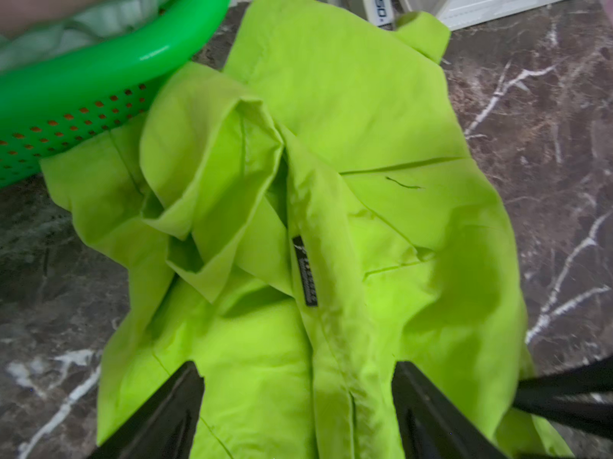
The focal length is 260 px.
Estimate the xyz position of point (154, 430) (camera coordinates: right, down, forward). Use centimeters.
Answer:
(-3.8, 4.7, 6.3)

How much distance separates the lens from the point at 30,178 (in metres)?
0.159

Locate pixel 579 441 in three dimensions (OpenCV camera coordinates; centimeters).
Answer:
(23.3, 17.0, 22.6)

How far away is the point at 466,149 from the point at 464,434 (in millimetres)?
182

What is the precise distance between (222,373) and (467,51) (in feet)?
1.120

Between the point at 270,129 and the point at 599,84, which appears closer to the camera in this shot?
the point at 270,129

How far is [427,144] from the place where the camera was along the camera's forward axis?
0.185m

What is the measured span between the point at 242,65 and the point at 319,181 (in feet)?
0.270

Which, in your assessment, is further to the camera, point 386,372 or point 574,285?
point 574,285

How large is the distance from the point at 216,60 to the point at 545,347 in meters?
0.362

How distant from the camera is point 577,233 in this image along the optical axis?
26.4 cm

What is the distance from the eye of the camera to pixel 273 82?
0.523 ft

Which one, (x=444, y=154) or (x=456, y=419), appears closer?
(x=456, y=419)

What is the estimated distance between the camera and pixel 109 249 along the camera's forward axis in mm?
149

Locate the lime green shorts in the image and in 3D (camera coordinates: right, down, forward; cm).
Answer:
(376,119), at (4.7, -7.0, 17.6)

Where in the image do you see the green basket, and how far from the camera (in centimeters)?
(38, 103), 8.8 centimeters

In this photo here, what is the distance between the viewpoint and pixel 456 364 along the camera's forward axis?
0.172m

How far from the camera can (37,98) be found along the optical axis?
3.41 inches

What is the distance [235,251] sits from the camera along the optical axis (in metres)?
0.145
